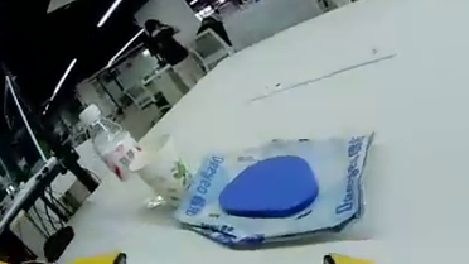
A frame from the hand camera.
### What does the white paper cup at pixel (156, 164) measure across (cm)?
It measures about 5.4 centimetres.

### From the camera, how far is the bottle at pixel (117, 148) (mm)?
The bottle at pixel (117, 148) sits about 353 millimetres away.

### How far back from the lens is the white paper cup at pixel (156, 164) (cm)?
Depth: 31.1 centimetres.

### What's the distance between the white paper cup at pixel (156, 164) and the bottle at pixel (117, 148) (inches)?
I get 3.2 inches.

